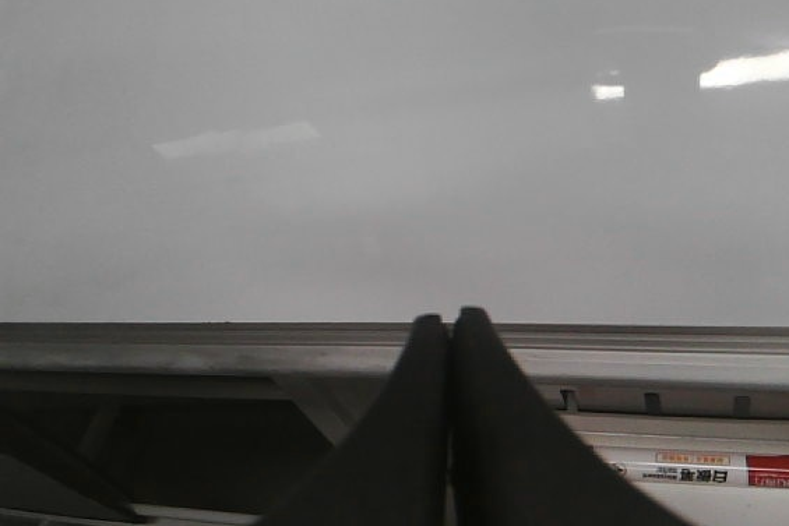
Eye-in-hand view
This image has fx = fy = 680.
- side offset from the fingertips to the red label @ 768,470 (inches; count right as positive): 6.0
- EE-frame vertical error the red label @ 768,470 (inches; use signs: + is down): 6.8
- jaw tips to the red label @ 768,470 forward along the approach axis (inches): 6.1
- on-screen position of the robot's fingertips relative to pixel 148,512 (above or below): above
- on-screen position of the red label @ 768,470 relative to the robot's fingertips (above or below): below
